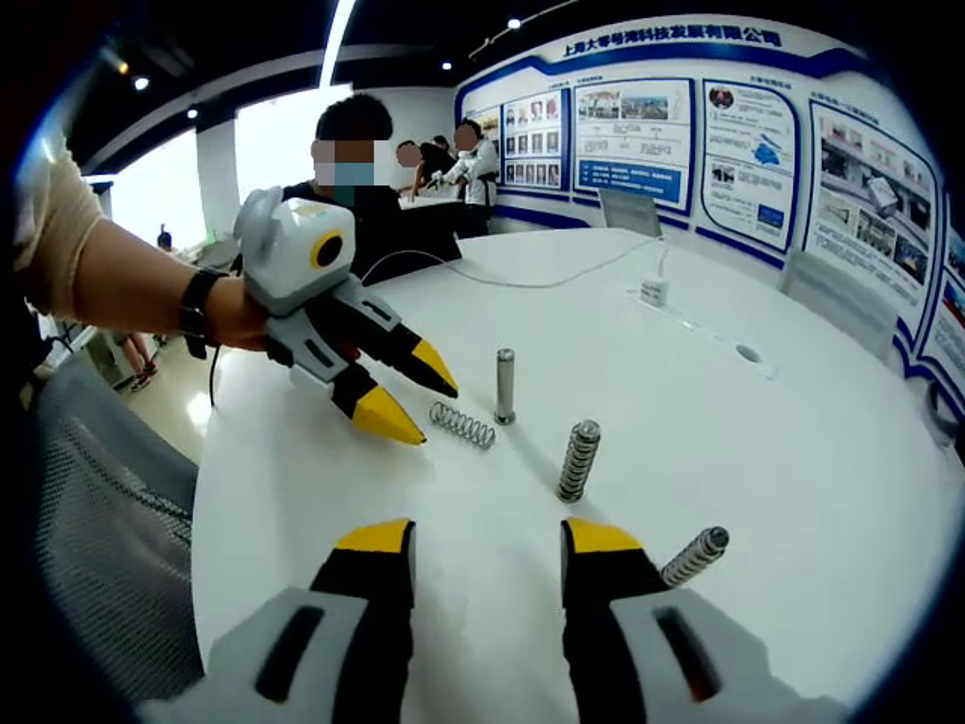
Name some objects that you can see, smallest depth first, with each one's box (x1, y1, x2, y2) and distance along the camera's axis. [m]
metal coil spring: [660, 526, 728, 588]; 0.092 m
metal coil spring: [558, 419, 600, 502]; 0.148 m
metal pin: [495, 348, 516, 425]; 0.230 m
metal coil spring: [430, 401, 496, 449]; 0.231 m
gray mesh chair: [599, 190, 662, 237]; 1.397 m
wall poster: [504, 90, 565, 189]; 2.551 m
wall poster: [467, 106, 502, 157]; 3.027 m

